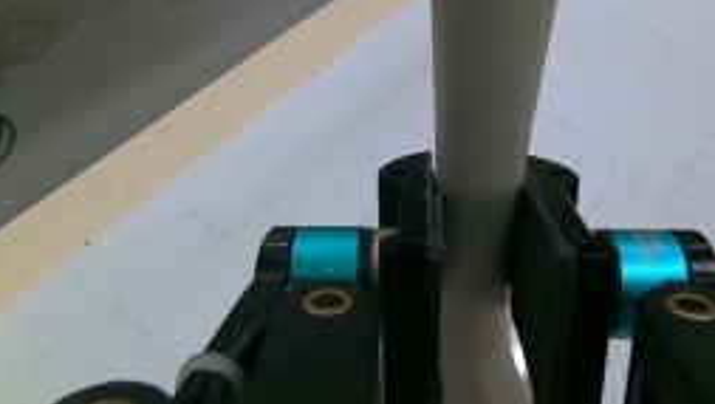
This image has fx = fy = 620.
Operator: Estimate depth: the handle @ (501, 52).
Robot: 7.6 cm.
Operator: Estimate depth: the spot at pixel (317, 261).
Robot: 8.5 cm.
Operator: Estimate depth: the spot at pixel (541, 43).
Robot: 7.7 cm.
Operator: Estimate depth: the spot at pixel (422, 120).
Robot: 43.1 cm.
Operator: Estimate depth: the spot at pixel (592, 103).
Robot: 42.2 cm.
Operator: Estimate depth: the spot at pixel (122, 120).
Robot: 141.5 cm.
